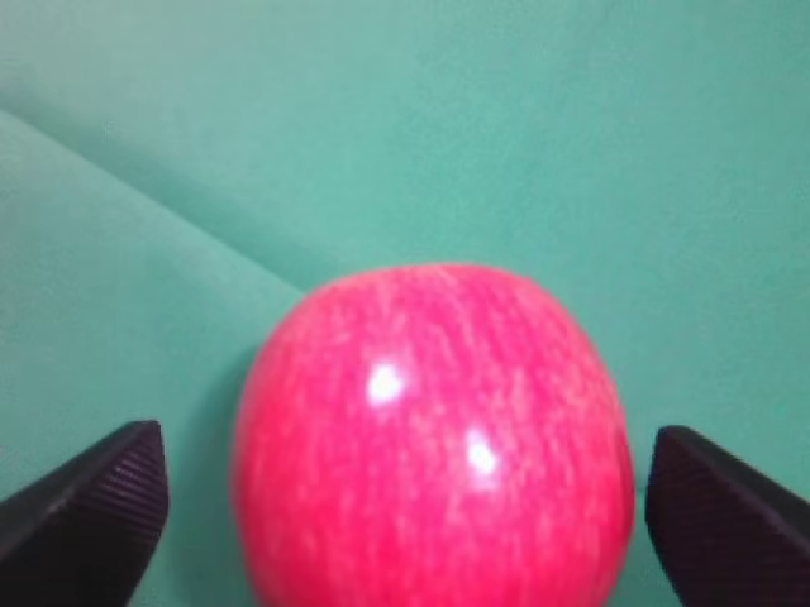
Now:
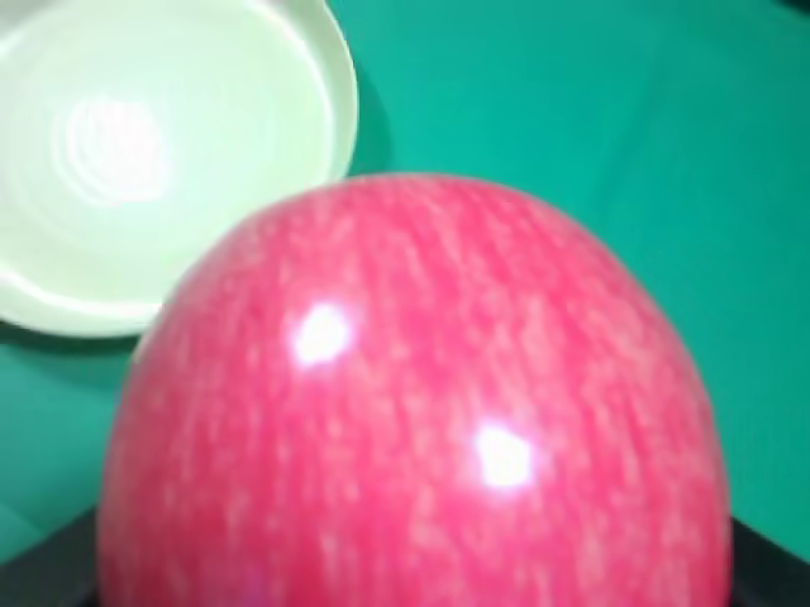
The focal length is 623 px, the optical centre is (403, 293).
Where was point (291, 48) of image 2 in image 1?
out of view
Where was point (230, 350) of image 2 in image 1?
moved
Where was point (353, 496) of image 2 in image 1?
moved
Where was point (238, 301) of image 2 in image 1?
moved
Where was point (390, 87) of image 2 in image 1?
out of view
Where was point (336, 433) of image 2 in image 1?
moved
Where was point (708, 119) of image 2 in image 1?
out of view
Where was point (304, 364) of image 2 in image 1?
moved
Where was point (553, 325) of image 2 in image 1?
moved
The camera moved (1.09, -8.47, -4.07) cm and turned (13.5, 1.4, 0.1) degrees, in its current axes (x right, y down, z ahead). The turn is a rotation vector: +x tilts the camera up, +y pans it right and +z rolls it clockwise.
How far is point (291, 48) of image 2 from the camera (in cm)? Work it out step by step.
Match in image 1: out of view, so can't triangulate
Depth ~ 27.6 cm
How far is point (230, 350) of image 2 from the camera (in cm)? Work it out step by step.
Match in image 1: it moved, so can't triangulate
Depth ~ 6.1 cm
